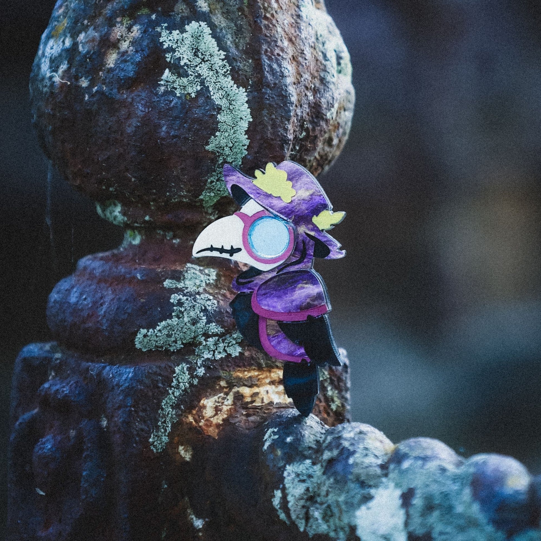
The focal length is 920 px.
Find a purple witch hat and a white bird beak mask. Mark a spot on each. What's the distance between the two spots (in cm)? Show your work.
Purple witch hat: pixel (291, 199), depth ≈ 26.4 cm
White bird beak mask: pixel (248, 238), depth ≈ 26.5 cm
Gap across the image ≈ 1.7 cm
Depth gap = 26.5 − 26.4 = 0.1 cm
Total distance = √(gap across the image² + depth gap²) = √(1.7² + 0.1²) = 1.7 cm
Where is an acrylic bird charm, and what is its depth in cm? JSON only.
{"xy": [281, 269], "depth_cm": 26.6}
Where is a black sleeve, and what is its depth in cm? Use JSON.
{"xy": [313, 339], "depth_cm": 26.3}
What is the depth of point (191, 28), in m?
0.27
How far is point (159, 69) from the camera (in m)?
0.27
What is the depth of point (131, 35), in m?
0.28
